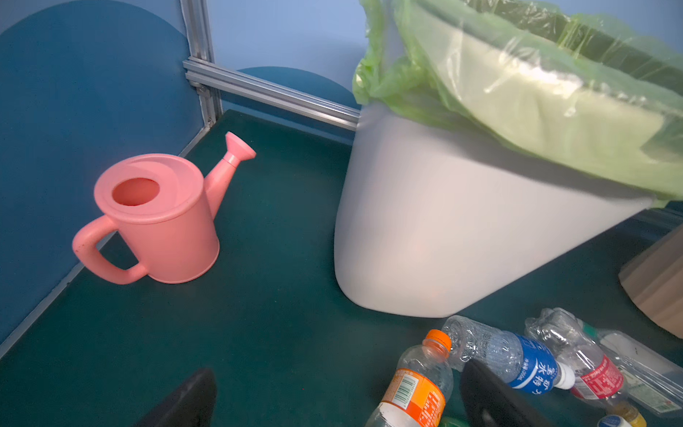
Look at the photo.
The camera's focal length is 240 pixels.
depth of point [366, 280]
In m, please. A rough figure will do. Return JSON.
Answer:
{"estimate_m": 0.28}
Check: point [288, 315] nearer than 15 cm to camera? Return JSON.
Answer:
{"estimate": false}
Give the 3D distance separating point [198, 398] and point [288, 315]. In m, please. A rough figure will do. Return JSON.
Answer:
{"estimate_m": 0.24}
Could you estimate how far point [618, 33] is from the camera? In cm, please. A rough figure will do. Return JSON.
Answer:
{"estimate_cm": 26}
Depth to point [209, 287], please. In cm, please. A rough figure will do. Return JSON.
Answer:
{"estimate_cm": 30}
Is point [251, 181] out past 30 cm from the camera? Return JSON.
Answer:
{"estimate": true}
